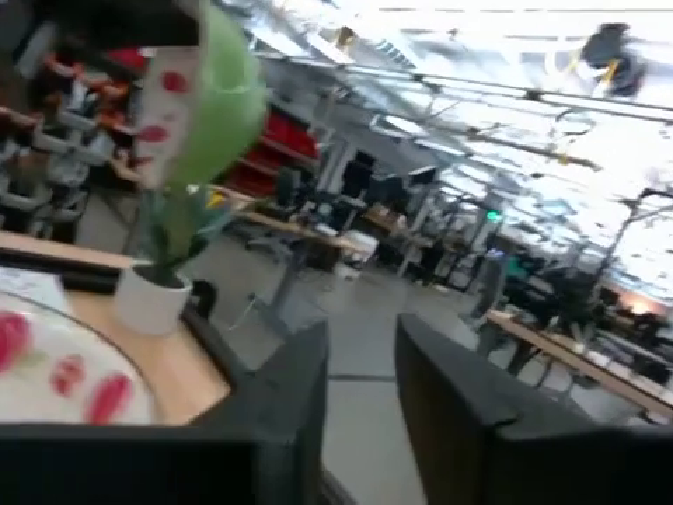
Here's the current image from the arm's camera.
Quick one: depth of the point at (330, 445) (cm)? 219.0 cm
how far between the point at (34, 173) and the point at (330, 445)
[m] 1.855 m
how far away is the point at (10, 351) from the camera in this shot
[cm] 15.0 cm
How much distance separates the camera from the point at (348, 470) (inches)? 81.1 in
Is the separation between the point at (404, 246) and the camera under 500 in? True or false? True
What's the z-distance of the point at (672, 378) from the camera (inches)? 111.6 in
